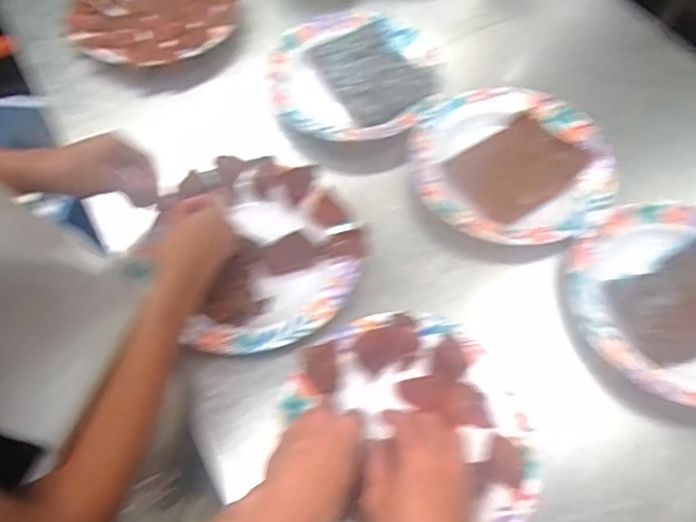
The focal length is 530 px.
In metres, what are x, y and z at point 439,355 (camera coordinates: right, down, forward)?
(0.098, 0.101, 0.565)

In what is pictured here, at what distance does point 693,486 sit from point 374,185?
0.461m

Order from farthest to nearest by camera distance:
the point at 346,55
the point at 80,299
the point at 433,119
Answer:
the point at 346,55, the point at 433,119, the point at 80,299

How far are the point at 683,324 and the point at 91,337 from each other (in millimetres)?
594

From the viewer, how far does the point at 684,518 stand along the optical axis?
497 mm

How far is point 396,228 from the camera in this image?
2.111ft

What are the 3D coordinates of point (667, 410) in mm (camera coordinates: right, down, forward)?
(339, 158, 556)

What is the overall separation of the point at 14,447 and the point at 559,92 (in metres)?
0.864

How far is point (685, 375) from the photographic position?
0.557 meters

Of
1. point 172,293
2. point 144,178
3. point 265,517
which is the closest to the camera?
point 265,517

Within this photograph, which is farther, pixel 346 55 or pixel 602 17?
pixel 602 17

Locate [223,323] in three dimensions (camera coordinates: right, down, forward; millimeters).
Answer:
(-137, 68, 575)

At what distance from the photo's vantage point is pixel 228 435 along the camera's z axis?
21.29 inches

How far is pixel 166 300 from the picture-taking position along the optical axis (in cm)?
48.6

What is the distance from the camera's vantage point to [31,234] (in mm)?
455

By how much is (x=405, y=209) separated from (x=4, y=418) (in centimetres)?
46.3

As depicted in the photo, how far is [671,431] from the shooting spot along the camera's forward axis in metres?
0.544

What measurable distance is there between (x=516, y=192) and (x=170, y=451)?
547 millimetres

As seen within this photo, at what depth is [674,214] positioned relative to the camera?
640mm

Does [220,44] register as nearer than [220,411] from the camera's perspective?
No

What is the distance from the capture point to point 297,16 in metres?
0.879

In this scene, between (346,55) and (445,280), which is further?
(346,55)

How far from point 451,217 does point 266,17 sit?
0.476m
